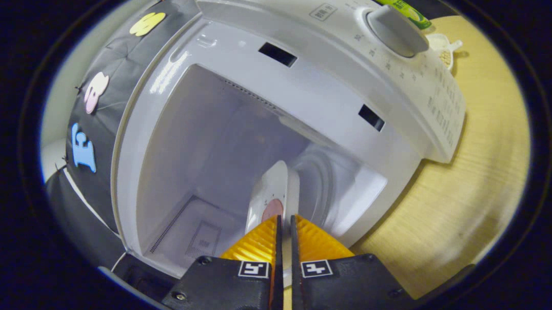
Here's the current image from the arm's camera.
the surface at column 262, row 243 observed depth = 9.3 centimeters
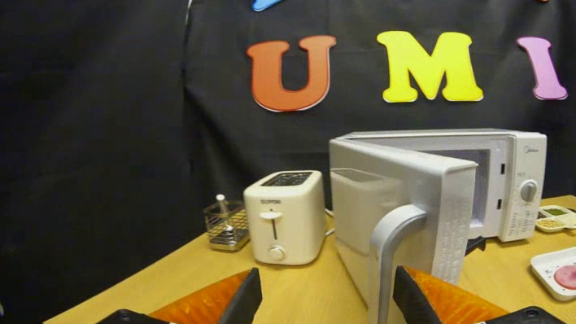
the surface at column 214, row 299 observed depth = 10.9 centimeters
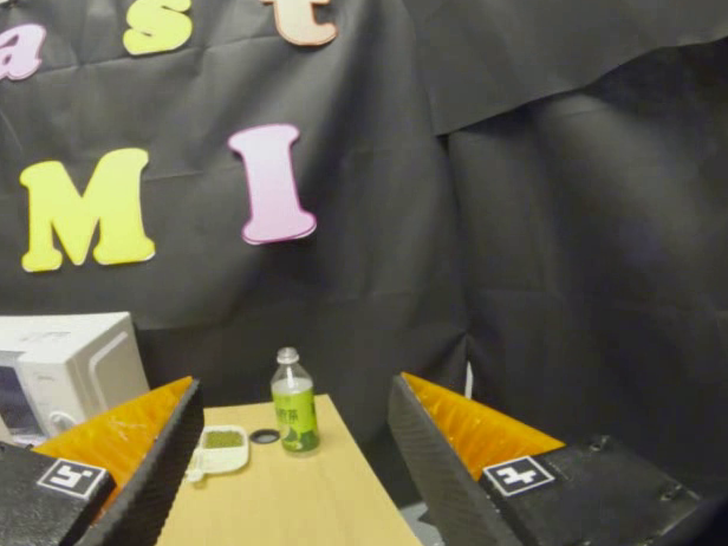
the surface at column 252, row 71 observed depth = 75.2 centimeters
